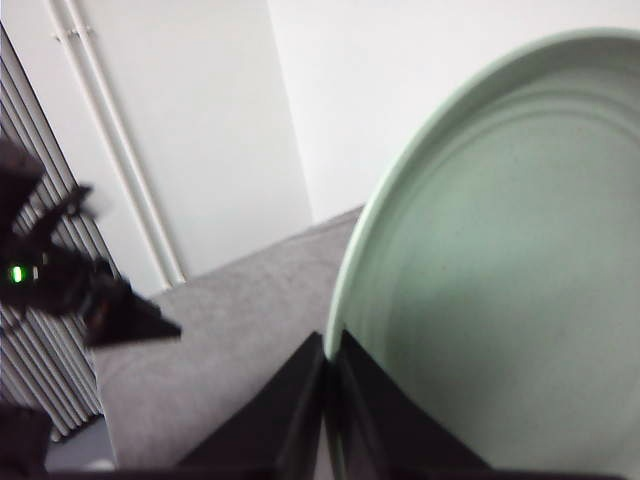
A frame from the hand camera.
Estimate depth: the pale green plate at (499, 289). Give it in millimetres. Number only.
146
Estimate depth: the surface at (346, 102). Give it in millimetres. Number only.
1267
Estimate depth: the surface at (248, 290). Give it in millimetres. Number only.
815
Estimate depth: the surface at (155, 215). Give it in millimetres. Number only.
1510
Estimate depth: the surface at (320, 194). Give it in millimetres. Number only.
1625
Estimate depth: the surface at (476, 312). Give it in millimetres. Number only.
146
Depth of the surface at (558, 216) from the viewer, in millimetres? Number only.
144
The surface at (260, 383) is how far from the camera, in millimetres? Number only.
614
